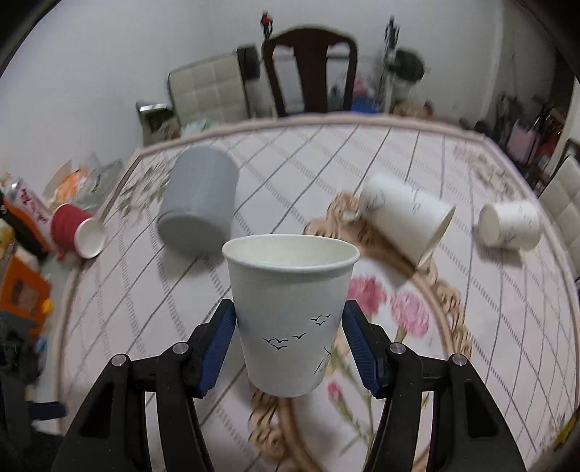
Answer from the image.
Input: What distance separates the grey mug seen at (199, 207) from the camera?
A. 15 inches B. 7 inches
Output: B.
Input: Hey, which is nearer the camera, the spot at pixel (168, 253) or the white paper cup seen at (290, 320)?
A. the spot at pixel (168, 253) B. the white paper cup seen at (290, 320)
Output: B.
Input: For my depth test, please say which of the dark chair seen at (308, 69) and the spot at pixel (277, 254) is the farther object.
A. the spot at pixel (277, 254) B. the dark chair seen at (308, 69)
Output: B.
Input: How far off is the grey mug seen at (199, 207) from the white paper cup seen at (290, 320)?
A. 3 inches B. 6 inches C. 2 inches D. 10 inches
Output: B.
Input: Tell me how far into the scene the spot at pixel (126, 271) sits, measured from the camera.
A. 1 inch B. 9 inches C. 5 inches D. 2 inches
Output: B.
Input: Camera-to-spot at pixel (252, 203) range?
A. 2 inches B. 4 inches C. 6 inches D. 11 inches
Output: D.
Input: Are the camera and the spot at pixel (230, 115) less than 20 inches apart?
A. Yes B. No
Output: B.
